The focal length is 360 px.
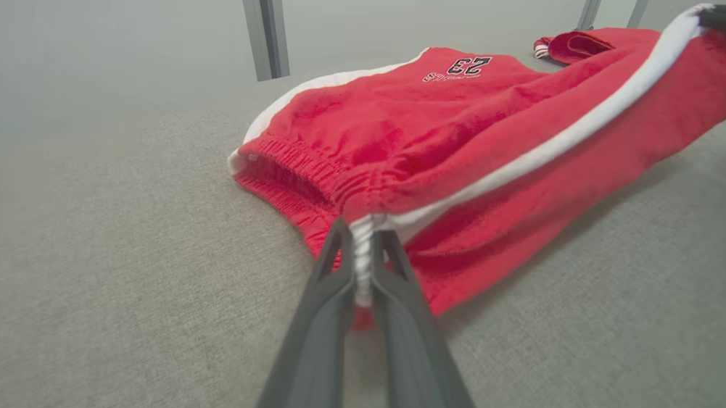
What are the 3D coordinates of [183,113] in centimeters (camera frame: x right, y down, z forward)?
(-16.7, -8.4, 32.8)

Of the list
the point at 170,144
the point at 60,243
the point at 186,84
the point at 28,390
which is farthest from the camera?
the point at 186,84

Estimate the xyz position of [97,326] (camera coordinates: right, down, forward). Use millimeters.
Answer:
(-118, 54, 155)

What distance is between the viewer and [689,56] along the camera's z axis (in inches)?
8.25

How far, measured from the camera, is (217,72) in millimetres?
637

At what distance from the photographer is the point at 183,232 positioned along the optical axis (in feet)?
0.65

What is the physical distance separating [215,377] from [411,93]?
0.24m

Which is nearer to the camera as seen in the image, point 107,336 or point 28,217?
point 107,336

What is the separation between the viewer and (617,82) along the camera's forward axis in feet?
0.53

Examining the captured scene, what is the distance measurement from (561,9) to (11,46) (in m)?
1.24

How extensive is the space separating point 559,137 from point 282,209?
14.3cm

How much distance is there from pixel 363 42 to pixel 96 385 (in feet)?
2.47

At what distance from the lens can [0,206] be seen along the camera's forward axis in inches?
8.70

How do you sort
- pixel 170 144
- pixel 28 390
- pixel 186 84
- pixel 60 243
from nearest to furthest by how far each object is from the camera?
pixel 28 390 → pixel 60 243 → pixel 170 144 → pixel 186 84

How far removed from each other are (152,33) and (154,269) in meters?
0.53

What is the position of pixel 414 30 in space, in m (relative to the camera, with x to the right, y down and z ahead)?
(0.114, -0.394, 0.799)

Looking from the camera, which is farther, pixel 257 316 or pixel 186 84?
pixel 186 84

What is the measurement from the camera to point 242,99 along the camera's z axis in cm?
34.5

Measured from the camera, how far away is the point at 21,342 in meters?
0.15

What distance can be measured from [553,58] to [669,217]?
0.868 ft

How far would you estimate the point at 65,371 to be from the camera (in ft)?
0.46

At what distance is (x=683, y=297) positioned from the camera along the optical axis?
182 millimetres

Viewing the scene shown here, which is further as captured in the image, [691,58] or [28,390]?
[691,58]
